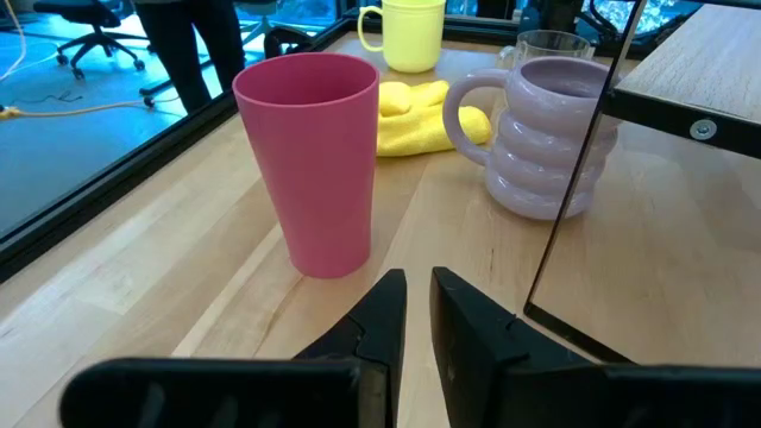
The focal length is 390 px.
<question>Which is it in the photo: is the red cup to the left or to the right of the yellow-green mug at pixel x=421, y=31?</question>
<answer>left</answer>
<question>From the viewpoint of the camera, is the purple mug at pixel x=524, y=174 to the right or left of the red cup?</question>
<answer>right</answer>
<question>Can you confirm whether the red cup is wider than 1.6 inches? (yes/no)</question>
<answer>yes</answer>
